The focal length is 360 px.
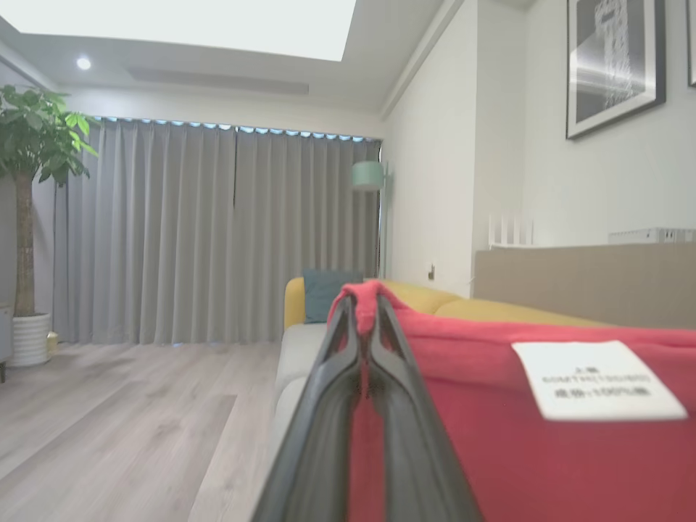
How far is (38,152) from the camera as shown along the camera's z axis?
248.8 cm

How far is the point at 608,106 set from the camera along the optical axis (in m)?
1.26

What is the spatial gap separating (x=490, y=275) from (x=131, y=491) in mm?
1622

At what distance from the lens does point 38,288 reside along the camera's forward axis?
2978 millimetres

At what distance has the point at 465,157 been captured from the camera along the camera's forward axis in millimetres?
1857

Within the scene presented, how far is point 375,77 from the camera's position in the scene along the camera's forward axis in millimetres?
3038

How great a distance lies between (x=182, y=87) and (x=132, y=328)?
90.06 inches

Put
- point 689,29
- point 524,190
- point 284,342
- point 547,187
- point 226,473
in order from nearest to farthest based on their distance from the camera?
point 689,29 < point 226,473 < point 547,187 < point 524,190 < point 284,342

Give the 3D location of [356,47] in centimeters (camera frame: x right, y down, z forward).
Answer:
(6.3, -156.5, 264.0)

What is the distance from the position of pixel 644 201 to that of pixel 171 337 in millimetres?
3571

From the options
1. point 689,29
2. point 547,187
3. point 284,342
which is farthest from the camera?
point 284,342

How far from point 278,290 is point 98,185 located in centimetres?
187.7

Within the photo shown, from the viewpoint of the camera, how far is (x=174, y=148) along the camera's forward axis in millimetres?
3386

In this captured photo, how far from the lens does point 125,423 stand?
1704mm

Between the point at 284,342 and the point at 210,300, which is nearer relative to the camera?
the point at 284,342

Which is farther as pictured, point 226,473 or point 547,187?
point 547,187

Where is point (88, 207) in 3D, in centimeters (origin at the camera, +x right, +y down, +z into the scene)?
(-235.1, -48.3, 327.0)

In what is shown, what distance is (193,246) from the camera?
3.39 metres

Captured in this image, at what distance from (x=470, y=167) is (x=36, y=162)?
115.95 inches

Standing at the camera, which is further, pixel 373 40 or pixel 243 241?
pixel 243 241

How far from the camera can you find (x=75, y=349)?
304.2 cm

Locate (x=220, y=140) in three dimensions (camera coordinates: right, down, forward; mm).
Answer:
(-1204, -1145, 3448)

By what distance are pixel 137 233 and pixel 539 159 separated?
3303 millimetres
